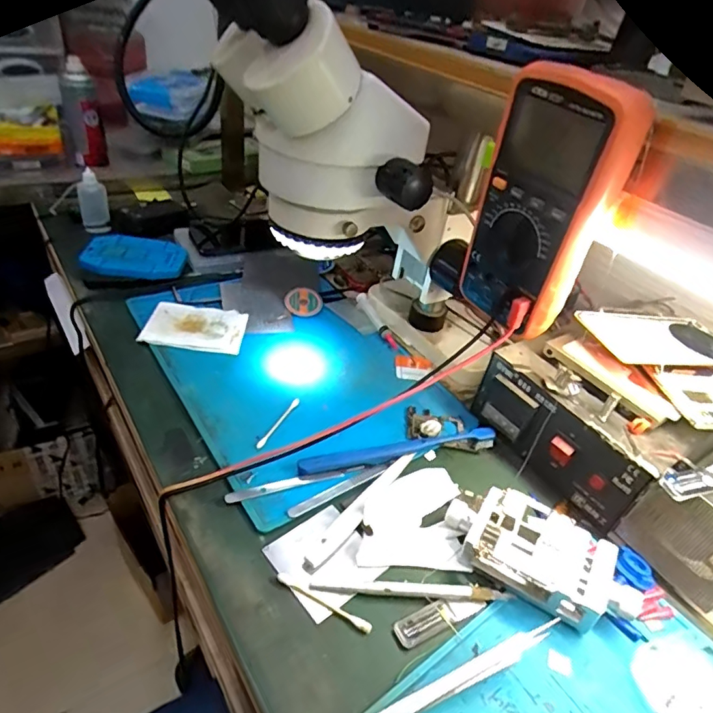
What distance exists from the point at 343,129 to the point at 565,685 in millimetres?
393

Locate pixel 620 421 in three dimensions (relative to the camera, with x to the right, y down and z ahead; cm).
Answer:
(21.3, 5.3, 39.8)

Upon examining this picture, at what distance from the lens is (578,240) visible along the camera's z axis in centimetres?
33.4

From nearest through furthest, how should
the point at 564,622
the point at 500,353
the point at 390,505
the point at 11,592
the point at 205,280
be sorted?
the point at 564,622, the point at 390,505, the point at 500,353, the point at 205,280, the point at 11,592

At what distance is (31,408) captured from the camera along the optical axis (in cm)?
127.7

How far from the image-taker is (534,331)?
385 mm

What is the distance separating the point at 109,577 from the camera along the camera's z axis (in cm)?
103.7

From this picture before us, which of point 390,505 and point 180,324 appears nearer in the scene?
point 390,505

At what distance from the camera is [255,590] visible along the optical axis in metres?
0.34

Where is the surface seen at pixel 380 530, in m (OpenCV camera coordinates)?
(0.019, 0.136, 0.386)

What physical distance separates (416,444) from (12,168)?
73.2cm

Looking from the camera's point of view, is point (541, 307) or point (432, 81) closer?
point (541, 307)

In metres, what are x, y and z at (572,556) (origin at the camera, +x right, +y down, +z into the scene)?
(0.154, 0.143, 0.352)

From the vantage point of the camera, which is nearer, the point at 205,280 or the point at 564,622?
the point at 564,622

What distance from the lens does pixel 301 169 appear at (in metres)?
0.36

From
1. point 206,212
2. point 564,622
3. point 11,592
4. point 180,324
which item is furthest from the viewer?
point 11,592

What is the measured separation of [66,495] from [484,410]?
3.558ft

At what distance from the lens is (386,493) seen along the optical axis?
1.345 feet

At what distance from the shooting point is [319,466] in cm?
42.4

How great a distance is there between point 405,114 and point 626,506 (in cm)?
34.3

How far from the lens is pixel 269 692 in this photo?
0.29 metres

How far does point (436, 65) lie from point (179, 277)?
0.38m

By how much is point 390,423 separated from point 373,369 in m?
0.08
